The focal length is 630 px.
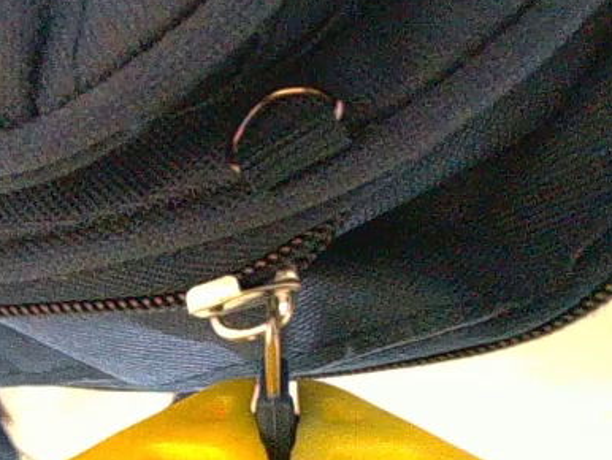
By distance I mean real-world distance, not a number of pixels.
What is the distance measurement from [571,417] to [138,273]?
0.122 m

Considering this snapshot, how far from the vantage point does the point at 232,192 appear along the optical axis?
76mm

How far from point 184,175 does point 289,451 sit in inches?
1.35

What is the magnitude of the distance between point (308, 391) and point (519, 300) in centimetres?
3.9

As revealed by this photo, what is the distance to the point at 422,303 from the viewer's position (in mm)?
104

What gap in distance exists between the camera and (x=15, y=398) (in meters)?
0.248

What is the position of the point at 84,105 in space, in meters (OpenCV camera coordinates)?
(-0.025, -0.014, 0.067)

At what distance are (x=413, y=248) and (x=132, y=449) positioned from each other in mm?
53

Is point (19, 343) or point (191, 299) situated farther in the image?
point (19, 343)

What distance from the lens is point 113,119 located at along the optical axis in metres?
0.068

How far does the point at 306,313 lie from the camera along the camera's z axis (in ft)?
0.343

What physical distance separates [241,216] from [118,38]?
2.5 cm

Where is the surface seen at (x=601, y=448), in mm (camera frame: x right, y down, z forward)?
(72, 53, 158)

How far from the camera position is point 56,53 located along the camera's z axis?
6.7 centimetres

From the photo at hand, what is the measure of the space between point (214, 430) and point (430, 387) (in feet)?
0.353

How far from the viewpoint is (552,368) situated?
15.7 centimetres

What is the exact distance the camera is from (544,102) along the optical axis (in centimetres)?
8.9

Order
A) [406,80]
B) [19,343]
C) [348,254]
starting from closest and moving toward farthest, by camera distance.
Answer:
[406,80]
[348,254]
[19,343]

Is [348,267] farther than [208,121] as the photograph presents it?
Yes

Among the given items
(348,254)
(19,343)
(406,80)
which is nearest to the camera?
(406,80)

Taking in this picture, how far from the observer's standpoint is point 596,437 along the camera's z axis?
15.7 centimetres

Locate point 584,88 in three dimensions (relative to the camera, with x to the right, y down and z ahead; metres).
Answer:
(0.040, -0.020, 0.090)
